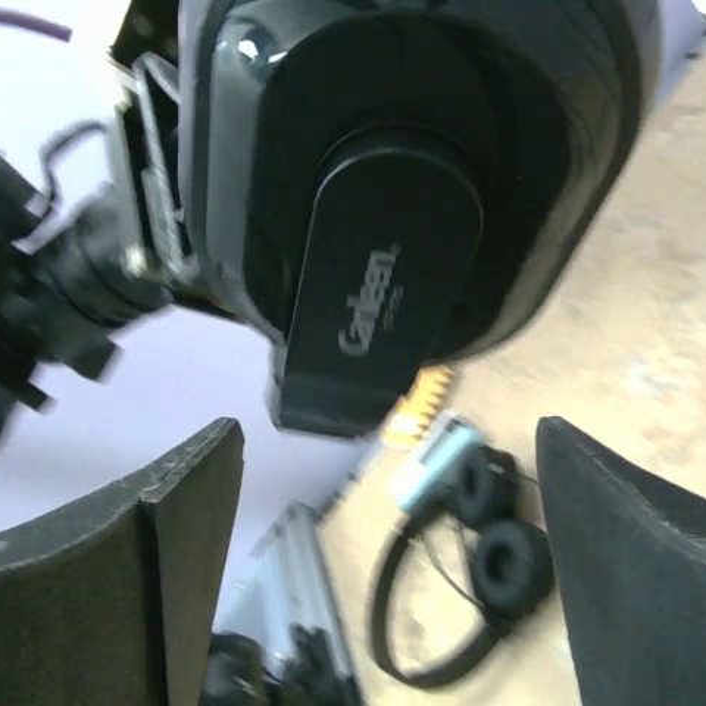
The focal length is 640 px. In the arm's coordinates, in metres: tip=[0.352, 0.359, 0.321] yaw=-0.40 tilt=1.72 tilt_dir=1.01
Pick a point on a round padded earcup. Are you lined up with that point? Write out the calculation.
Round padded earcup: at (511, 559)
Spot straight below the gripper: (389, 428)
Offset right in the image ~ -0.164 m (measured in the arm's xy plane; from this camera angle, the point appears right of the landing spot)
Offset up in the image ~ 0.167 m (measured in the arm's xy plane; from this camera angle, the point appears below the landing spot)
Image right, in the arm's axes = (cos(yaw), sin(yaw)) = (cos(-0.40), sin(-0.40)) = (0.921, -0.389)
Image up, in the arm's axes = (-sin(yaw), cos(yaw)) = (0.389, 0.921)
Move = offset right * image right + offset up * image up = -0.164 * (0.921, -0.389) + 0.167 * (0.389, 0.921) = (-0.086, 0.218) m
New position = tip + move = (0.352, 0.359) + (-0.086, 0.218) = (0.266, 0.577) m
Length of the move = sqrt((-0.086)**2 + 0.218**2) = 0.234 m
Lined up (within 0.02 m)? 0.234 >= 0.02, so no
